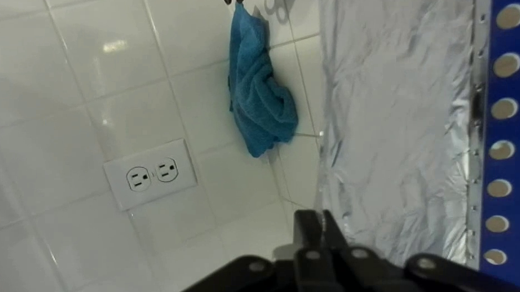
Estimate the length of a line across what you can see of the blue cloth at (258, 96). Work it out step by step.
True span: about 16.3 cm
Endpoints: (231, 26), (276, 142)
Apparent span = sqrt((276 - 231)^2 + (142 - 26)^2) = 124 px
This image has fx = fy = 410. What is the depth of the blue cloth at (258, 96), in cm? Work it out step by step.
Depth = focal length * true span / apparent span = 410 * 16.3 / 124 = 53.9 cm
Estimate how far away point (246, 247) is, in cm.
65.6
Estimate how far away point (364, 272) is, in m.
0.117
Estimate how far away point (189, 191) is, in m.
0.597
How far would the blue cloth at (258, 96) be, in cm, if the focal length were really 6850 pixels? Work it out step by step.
Depth = focal length * true span / apparent span = 6850 * 16.3 / 124 = 900.4 cm
